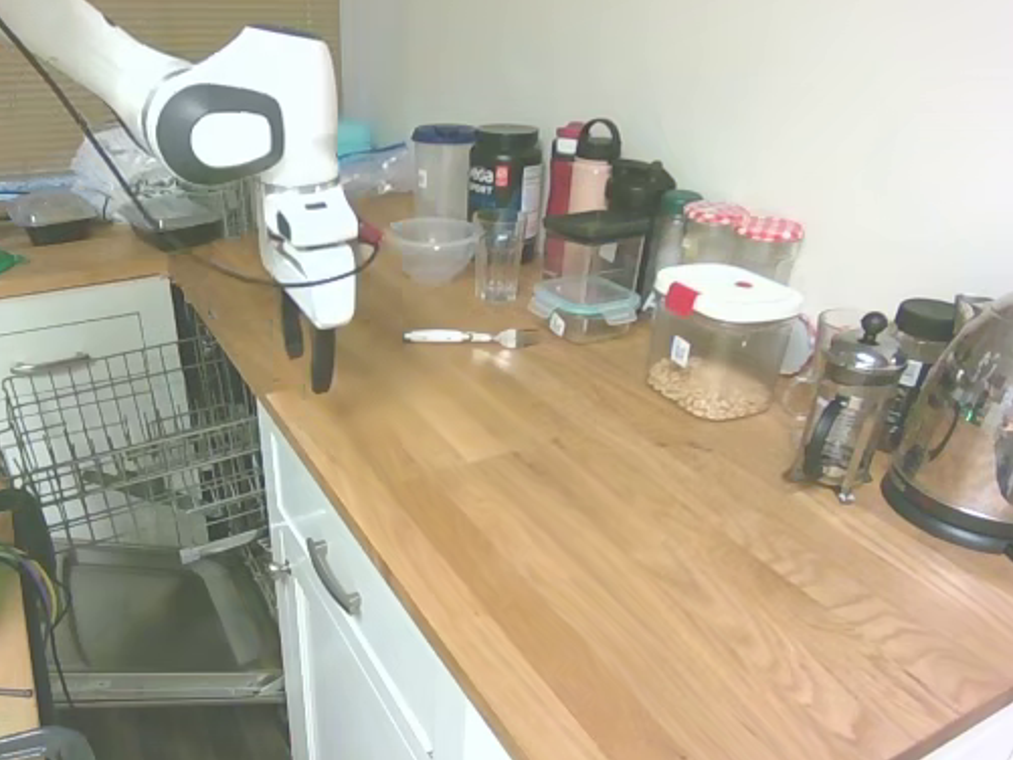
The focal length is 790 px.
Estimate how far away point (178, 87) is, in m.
0.657
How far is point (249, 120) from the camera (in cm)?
67.3
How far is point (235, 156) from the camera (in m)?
0.682
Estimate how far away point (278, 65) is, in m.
0.684
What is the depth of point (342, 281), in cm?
74.3
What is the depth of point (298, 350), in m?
0.916
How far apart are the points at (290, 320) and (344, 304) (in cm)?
15.8
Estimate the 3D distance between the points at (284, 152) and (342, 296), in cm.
13.9
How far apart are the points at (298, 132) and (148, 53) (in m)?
0.165
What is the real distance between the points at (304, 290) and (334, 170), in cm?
11.7
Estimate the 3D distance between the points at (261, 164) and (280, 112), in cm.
4.7
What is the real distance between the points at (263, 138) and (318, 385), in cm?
26.3
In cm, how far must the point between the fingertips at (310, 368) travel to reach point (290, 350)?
4.2
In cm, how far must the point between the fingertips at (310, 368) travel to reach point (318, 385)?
4.9
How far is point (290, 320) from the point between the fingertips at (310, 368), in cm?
6.0
